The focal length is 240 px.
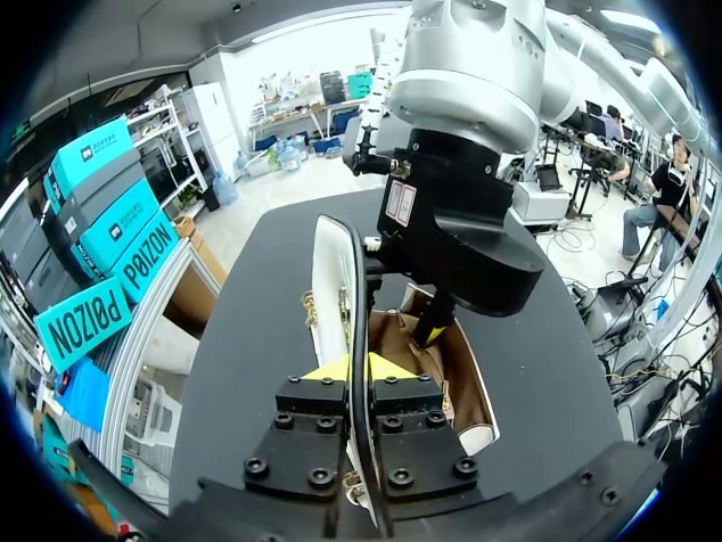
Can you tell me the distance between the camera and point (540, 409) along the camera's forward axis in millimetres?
214

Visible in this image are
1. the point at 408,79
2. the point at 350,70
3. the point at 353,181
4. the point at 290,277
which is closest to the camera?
the point at 408,79

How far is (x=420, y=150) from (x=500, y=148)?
52mm

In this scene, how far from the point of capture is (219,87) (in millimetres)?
2854

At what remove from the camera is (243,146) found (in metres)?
3.763

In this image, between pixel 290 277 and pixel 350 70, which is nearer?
pixel 290 277

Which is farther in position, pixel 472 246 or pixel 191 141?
pixel 191 141

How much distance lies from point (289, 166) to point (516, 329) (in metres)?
3.754

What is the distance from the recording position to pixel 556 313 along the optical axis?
1.007 feet

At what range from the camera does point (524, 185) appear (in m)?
1.566

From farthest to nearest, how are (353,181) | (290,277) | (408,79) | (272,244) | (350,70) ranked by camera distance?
(350,70) > (353,181) > (272,244) > (290,277) > (408,79)

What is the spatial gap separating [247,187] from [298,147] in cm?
107.5

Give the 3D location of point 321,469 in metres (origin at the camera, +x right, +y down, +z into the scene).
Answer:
(-0.011, 0.055, 0.049)

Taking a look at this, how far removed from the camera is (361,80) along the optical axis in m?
3.222

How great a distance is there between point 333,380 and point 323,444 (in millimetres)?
30

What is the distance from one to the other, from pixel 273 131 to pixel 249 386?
4.744 meters

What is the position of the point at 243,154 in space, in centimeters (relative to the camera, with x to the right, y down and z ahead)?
(-217.1, -215.2, 369.3)

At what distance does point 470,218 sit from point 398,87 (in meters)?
0.093

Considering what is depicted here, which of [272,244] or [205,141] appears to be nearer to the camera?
[272,244]

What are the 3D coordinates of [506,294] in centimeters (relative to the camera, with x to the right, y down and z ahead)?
(7.3, 1.2, 10.5)

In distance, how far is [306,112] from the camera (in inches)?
139.87

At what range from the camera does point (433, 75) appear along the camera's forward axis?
98 millimetres

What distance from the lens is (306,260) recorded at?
513 mm
